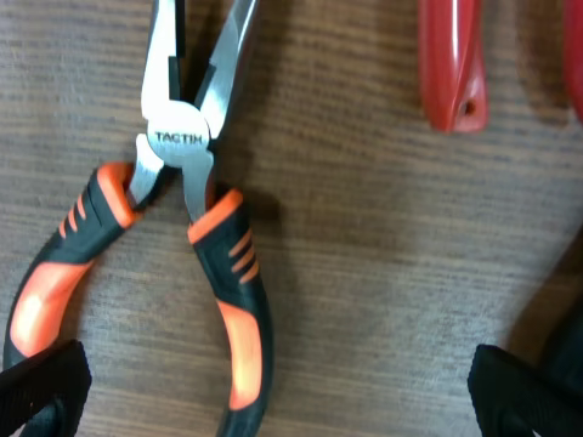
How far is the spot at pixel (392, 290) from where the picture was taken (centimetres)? Maybe 12.5 centimetres.
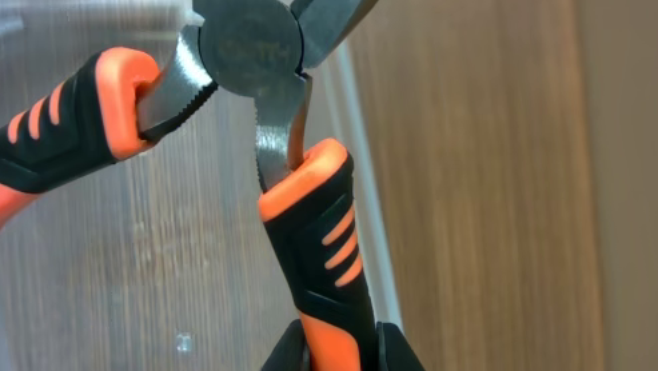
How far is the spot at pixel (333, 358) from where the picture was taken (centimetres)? Maybe 7.8 centimetres.
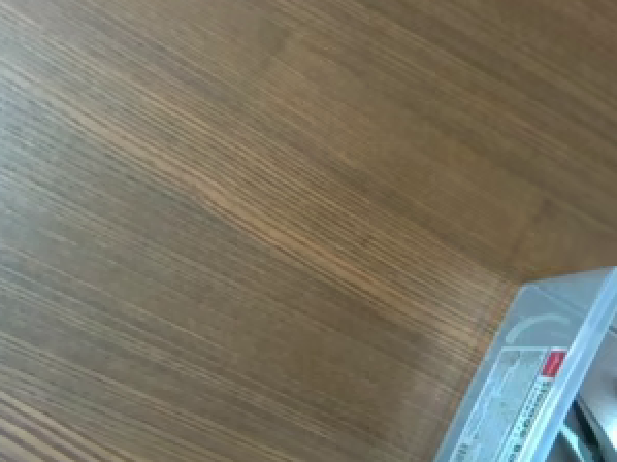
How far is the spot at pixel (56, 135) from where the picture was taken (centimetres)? Maybe 31.8 centimetres.
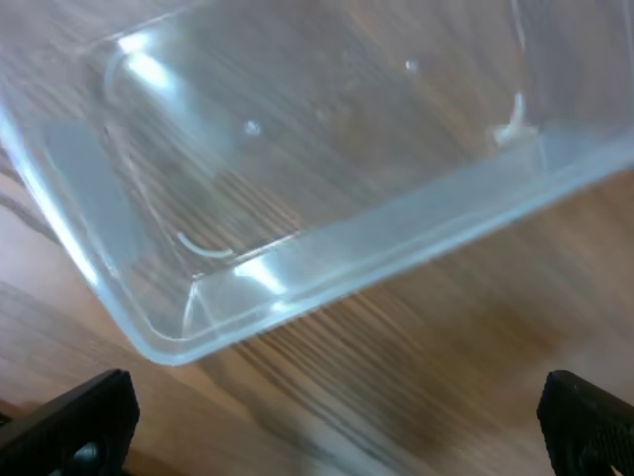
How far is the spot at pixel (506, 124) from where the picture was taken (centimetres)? Maybe 31.8 centimetres.
